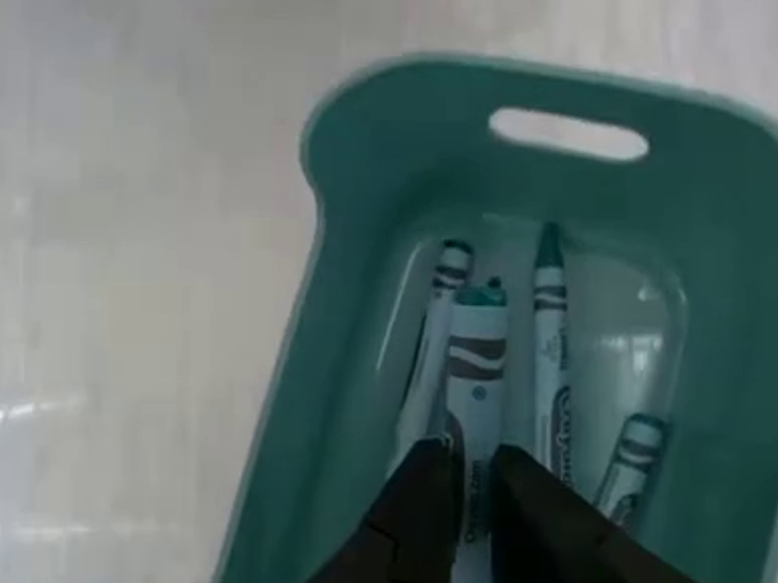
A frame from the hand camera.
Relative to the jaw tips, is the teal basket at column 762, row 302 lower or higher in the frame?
higher
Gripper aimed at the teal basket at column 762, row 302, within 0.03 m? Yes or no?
no
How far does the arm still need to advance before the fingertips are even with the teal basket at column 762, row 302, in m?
0.031
